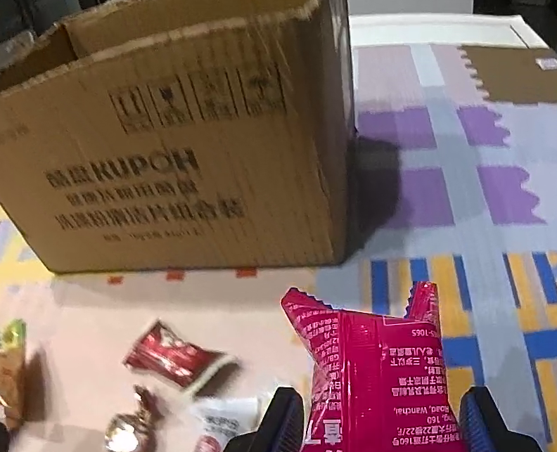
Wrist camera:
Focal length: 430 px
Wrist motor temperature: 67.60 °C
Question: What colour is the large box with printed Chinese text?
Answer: The large box is brown.

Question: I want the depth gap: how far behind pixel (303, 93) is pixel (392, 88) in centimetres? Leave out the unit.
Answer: 23

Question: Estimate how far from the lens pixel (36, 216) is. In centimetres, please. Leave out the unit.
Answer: 26

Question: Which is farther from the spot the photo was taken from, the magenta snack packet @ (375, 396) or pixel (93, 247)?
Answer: pixel (93, 247)

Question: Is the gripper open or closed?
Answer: Open, around a packet

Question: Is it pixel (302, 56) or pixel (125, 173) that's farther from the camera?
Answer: pixel (125, 173)

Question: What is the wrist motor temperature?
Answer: The wrist motor temperature is 67.60 °C.

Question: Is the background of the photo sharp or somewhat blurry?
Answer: Somewhat blurry

